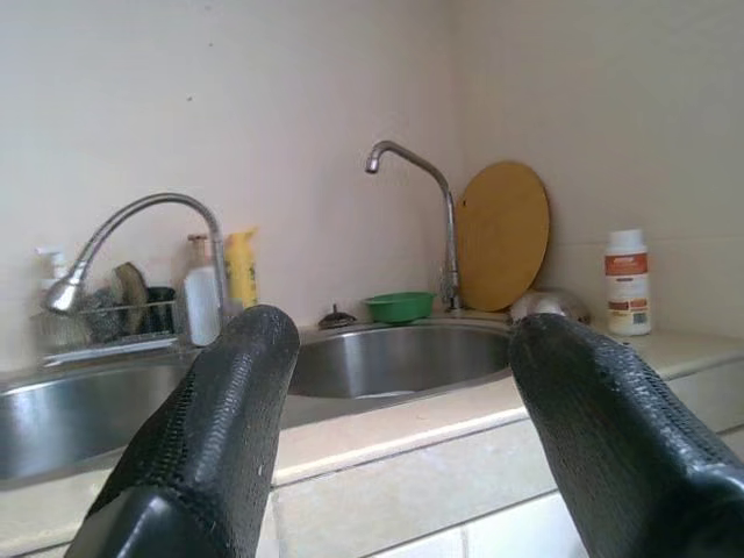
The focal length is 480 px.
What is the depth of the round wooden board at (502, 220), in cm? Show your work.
Actual size ≈ 27.8 cm
Opposite edges: (499, 163), (507, 306)
Size in the image = √((507 − 499)² + (306 − 163)²) = 143 px
Distance = focal length × actual size / size in the image = 480 × 27.8 / 143 = 93.3 cm
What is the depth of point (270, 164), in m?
0.90
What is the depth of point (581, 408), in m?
0.07
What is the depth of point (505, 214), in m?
0.89
